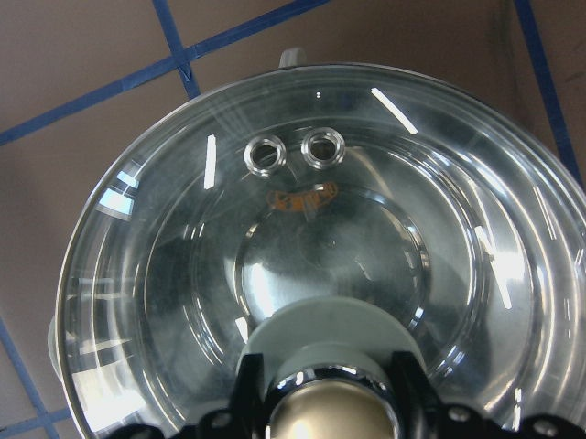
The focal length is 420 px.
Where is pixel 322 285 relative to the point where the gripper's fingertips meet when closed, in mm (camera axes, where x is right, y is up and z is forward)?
(4, 19, 94)

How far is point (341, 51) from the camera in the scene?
310 mm

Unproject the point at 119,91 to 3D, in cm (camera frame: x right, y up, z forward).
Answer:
(-13.9, 9.7, 32.8)

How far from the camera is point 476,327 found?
238 mm

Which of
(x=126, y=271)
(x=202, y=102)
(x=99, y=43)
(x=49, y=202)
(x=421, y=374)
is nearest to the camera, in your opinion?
(x=421, y=374)

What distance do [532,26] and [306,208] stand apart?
0.21m

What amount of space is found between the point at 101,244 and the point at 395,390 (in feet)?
0.47

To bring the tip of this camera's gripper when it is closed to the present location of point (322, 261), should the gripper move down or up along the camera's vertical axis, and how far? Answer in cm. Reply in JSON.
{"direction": "up", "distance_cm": 3.4}

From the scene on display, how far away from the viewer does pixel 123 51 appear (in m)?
0.32

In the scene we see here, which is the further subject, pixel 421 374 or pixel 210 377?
pixel 210 377

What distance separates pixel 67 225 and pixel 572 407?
362 mm

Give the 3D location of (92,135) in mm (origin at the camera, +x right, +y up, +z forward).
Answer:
(-163, 65, 336)

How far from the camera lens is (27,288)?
14.25 inches

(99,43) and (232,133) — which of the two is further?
(99,43)

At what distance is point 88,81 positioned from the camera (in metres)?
0.33

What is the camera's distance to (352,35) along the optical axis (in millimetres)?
308

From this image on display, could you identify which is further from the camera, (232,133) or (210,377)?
(210,377)

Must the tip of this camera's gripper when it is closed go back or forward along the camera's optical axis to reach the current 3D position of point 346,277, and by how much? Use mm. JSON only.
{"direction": "forward", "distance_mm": 92}

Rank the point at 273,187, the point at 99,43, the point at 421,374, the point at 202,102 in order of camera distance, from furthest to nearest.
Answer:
1. the point at 99,43
2. the point at 273,187
3. the point at 202,102
4. the point at 421,374

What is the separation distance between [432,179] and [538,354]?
99 mm

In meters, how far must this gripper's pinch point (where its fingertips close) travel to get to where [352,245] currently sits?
0.10

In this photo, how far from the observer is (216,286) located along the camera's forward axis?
25.0cm

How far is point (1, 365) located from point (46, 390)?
0.05 metres

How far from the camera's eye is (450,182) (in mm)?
218

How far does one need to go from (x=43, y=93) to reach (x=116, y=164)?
207mm

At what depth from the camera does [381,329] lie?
15.9cm

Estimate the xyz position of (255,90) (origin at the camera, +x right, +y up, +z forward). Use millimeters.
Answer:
(-20, 58, 192)
